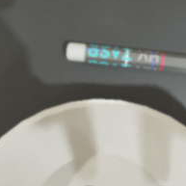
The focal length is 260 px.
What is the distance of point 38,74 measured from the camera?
0.501ft

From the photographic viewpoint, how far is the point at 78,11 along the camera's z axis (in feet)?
0.492

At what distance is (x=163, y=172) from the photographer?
14.3cm

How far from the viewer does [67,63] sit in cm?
15.1

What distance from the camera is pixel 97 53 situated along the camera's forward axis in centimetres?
14.1
